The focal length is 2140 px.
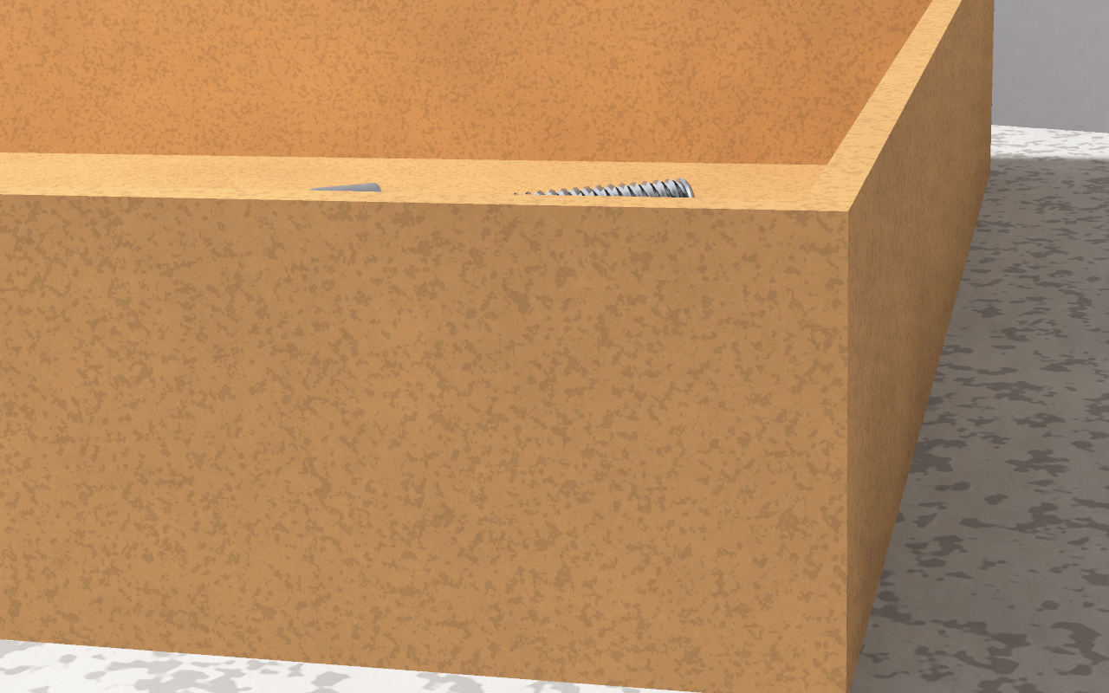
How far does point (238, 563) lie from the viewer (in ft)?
1.106

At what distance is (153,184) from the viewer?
2.305ft

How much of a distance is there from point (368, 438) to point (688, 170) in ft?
1.257

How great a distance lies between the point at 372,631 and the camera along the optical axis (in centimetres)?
33.4

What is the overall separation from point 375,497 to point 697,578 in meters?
0.051

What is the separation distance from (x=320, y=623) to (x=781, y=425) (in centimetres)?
8.2

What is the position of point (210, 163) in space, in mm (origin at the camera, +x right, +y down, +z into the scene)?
(-118, -63, 734)

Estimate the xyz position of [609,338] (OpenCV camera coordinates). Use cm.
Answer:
(0.8, -0.1, 31.1)

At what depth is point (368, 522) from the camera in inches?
12.97

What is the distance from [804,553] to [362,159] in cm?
44.1

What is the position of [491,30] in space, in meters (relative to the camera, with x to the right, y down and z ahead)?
(-0.021, -0.105, 0.711)

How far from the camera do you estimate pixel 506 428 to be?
12.57 inches

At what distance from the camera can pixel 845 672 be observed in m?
0.317

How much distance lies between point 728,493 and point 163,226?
3.71 inches

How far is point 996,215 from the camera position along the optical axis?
24.80 inches

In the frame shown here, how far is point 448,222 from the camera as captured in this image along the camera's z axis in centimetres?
31.3

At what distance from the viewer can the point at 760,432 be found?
1.016ft

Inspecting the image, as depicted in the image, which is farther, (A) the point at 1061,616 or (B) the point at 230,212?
(A) the point at 1061,616

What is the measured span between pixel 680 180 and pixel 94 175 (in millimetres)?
250
